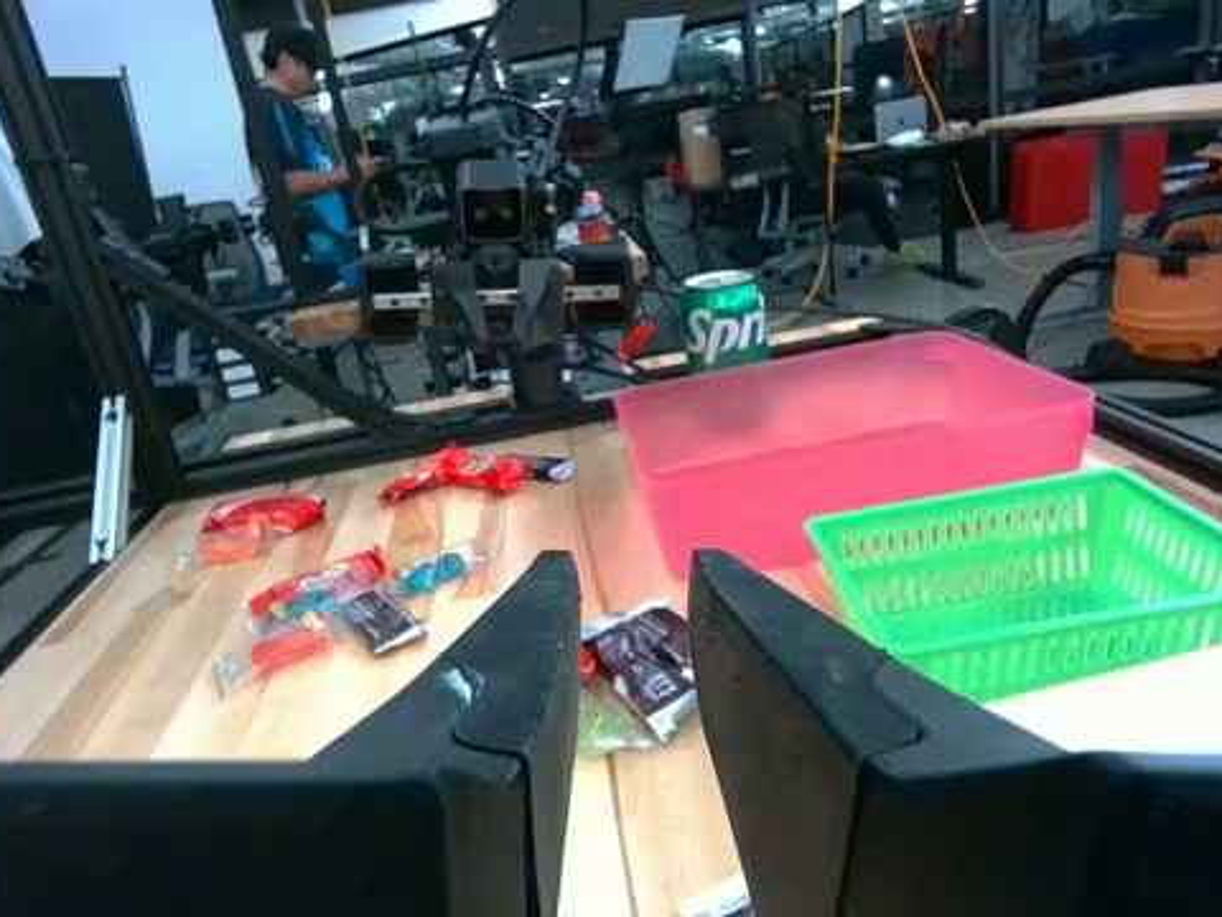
Planning a pinch grasp on the green can: how wide is it?
6.1 cm
Measure the straight-line distance from the green can at (721, 301) to the pink bin at (920, 434).
22.5 cm
What's the distance from my viewpoint to the pink bin?
44.0 cm
